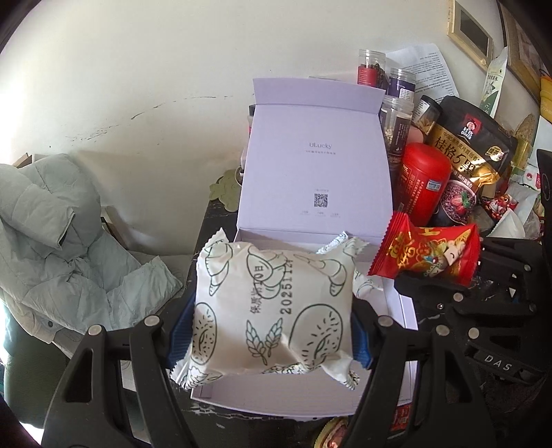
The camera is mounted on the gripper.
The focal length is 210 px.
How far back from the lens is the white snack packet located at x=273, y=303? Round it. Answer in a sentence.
The white snack packet located at x=273, y=303 lies at roughly 7 cm from the camera.
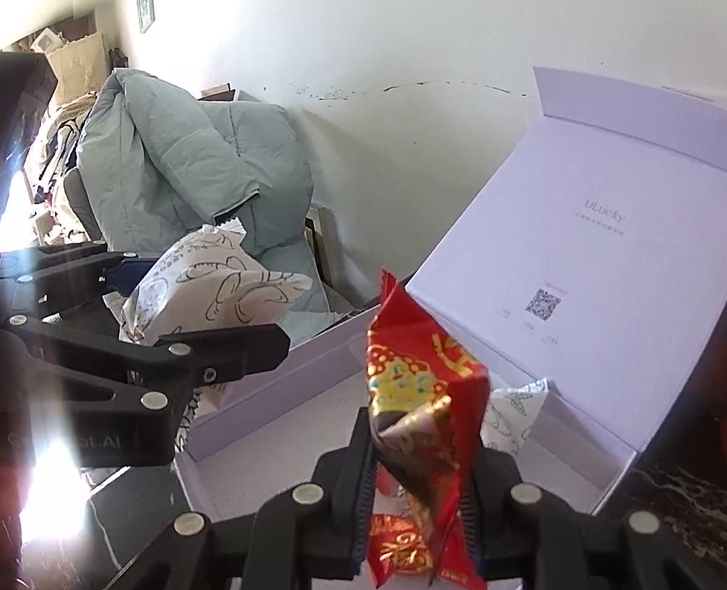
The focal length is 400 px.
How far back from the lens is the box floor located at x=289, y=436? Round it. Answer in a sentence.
The box floor located at x=289, y=436 lies at roughly 29 cm from the camera.
